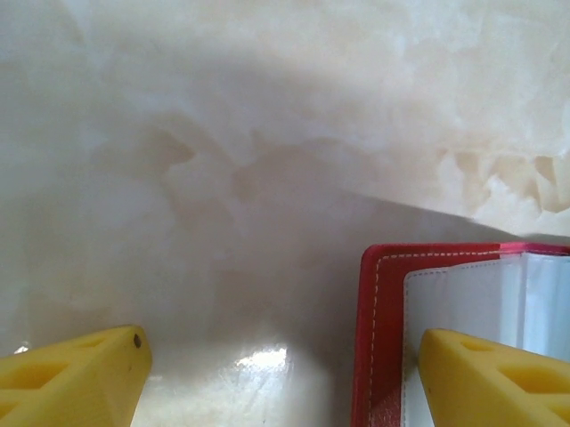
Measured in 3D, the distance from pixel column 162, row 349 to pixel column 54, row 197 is 0.048 m.
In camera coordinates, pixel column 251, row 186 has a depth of 0.097 m.
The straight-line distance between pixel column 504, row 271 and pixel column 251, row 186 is 0.093 m.
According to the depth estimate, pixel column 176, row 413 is 0.099 m from the camera.
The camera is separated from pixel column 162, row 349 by 0.096 m.
